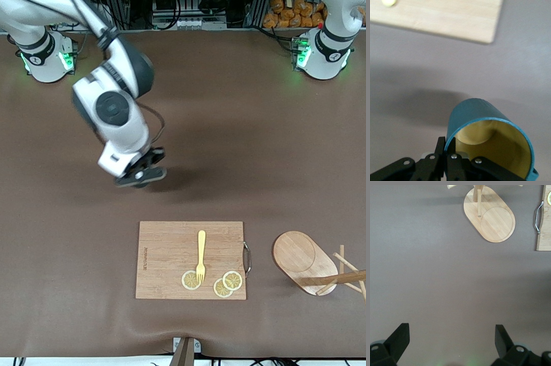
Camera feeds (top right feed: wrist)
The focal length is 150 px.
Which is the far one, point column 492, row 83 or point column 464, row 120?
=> Point column 492, row 83 is more distant.
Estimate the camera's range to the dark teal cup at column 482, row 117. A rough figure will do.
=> Maybe 128 millimetres.
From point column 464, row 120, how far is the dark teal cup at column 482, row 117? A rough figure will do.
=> Around 17 millimetres.
